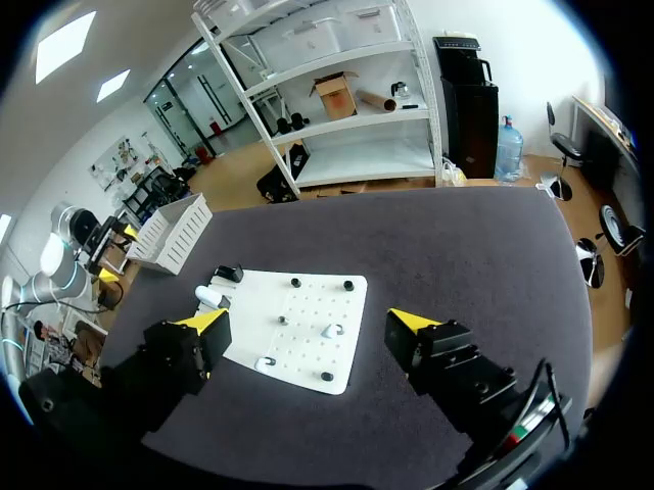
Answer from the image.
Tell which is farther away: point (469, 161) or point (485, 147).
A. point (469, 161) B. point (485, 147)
A
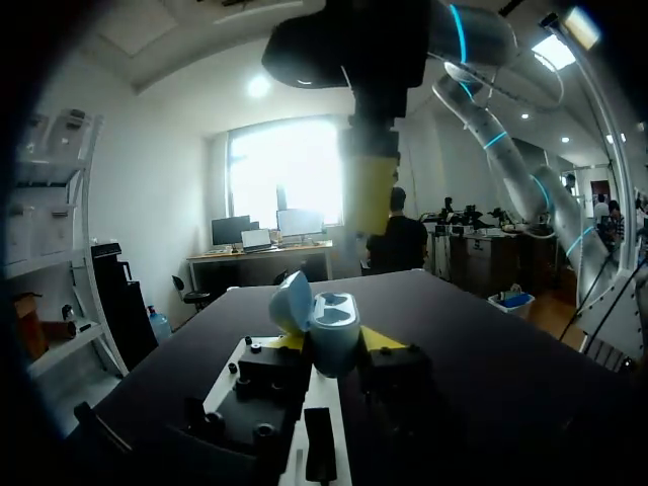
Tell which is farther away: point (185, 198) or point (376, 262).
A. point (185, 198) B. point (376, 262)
A
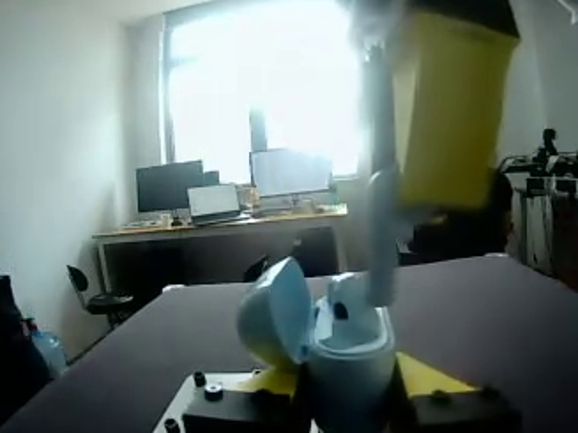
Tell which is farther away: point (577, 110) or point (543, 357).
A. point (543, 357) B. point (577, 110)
B
